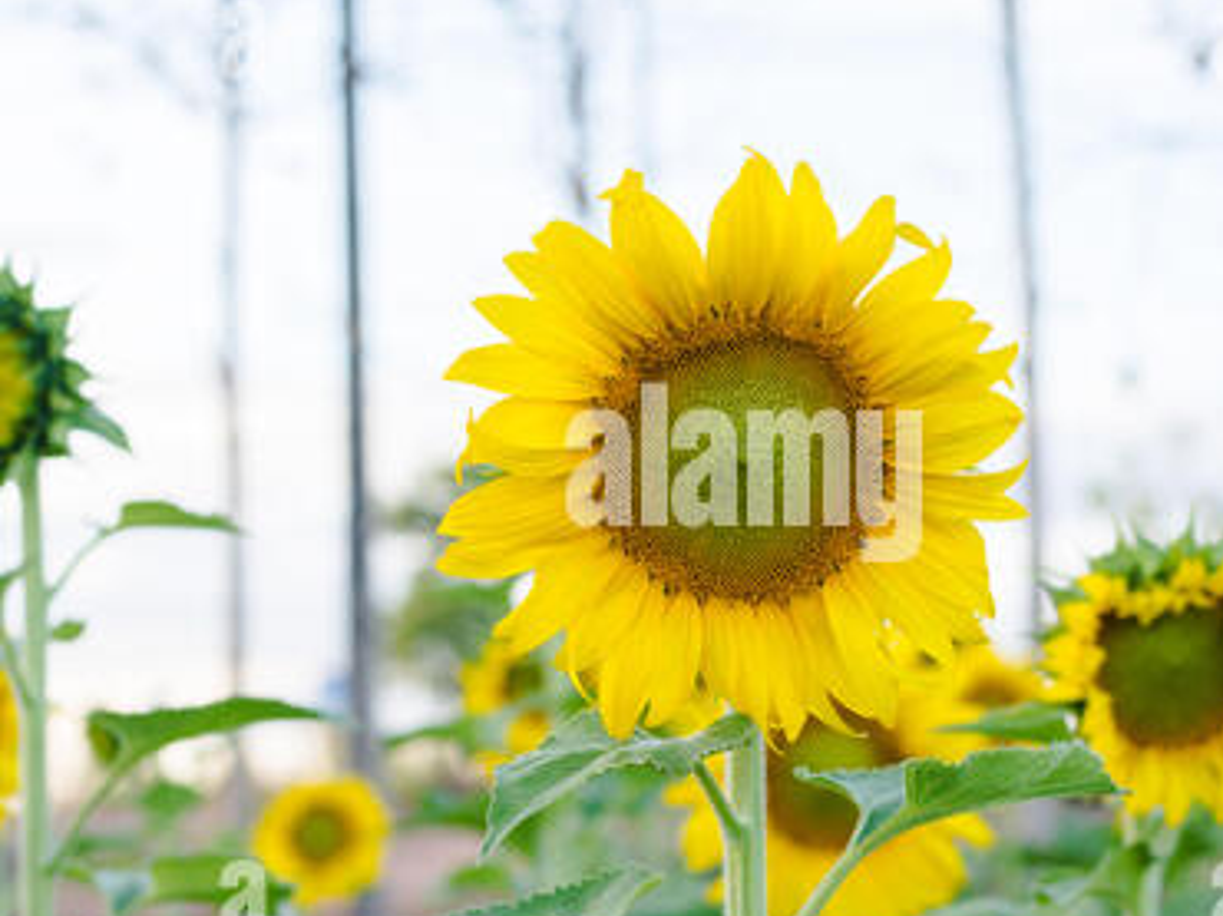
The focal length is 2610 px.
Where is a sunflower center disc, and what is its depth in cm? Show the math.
Position in the image: (745, 540)
Edge pixels: (735, 596), (755, 335)
Size in pixels = √((755 - 735)² + (596 - 335)²) = 262 px
Real size ≈ 8.7 cm
Depth = focal length × real size / size in pixels = 2610 × 8.7 / 262 = 86.7 cm
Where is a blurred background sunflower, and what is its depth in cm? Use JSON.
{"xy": [1181, 672], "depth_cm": 115.3}
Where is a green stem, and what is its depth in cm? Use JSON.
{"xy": [38, 732], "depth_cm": 107.0}
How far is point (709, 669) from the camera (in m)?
0.85
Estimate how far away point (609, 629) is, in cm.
85.2
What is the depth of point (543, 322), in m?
0.84
